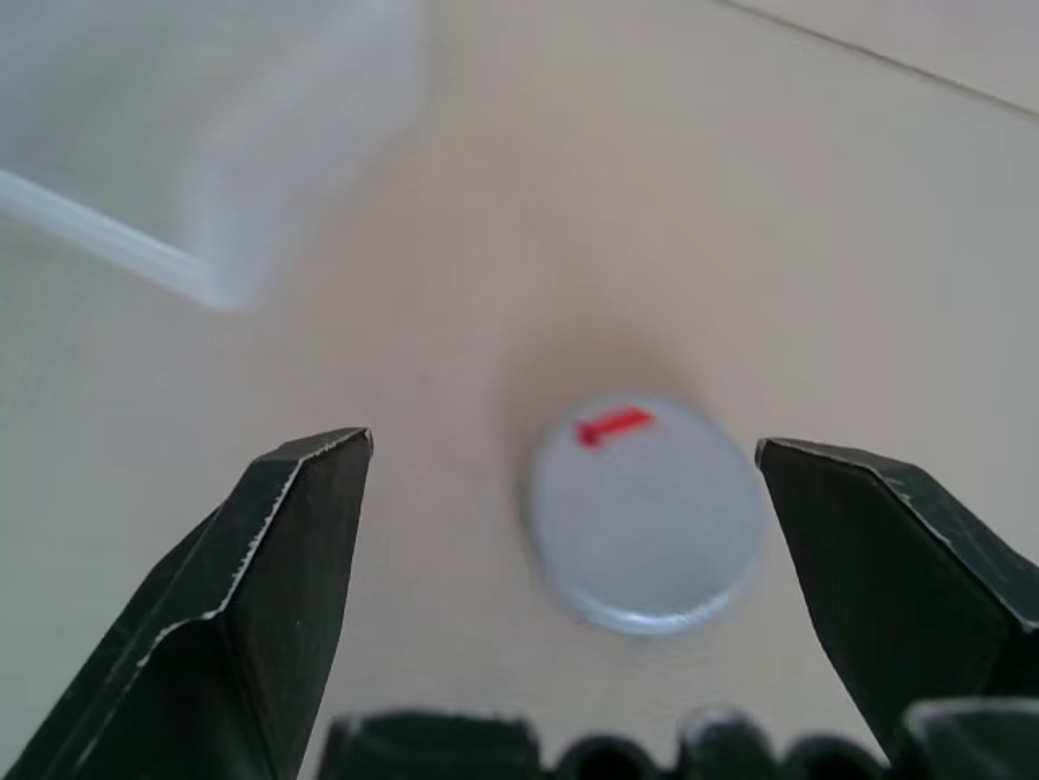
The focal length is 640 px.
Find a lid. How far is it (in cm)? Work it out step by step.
Position in the image: (646, 519)
Edge pixels: (647, 397), (647, 634)
Span in the image = 634 - 397 = 237 px
True span ≈ 5.8 cm
Distance = focal length · true span / span in the image = 640 · 5.8 / 237 = 15.7 cm
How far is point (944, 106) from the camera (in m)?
0.263
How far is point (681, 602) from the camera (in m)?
0.141
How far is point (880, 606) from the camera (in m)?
0.073
